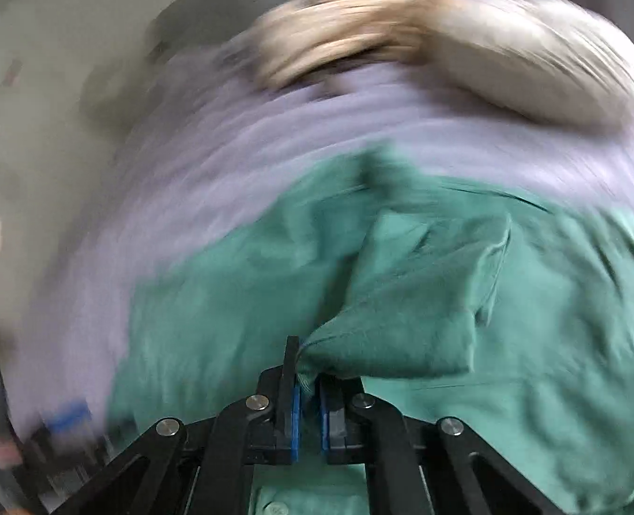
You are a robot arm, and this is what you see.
Looking through the camera, point (x=346, y=136) is about 36.1 cm away.
Looking through the camera, point (x=367, y=29) is about 41.4 cm away.
Looking through the camera, point (x=390, y=121) is about 34.8 cm away.
Looking through the camera, point (x=246, y=275) is about 26.6 cm away.
Looking through the camera, point (x=272, y=273) is about 25.5 cm away.
Looking through the camera, point (x=273, y=152) is about 39.9 cm away.
Point (x=63, y=258) lies at roughly 56.7 cm from the camera.
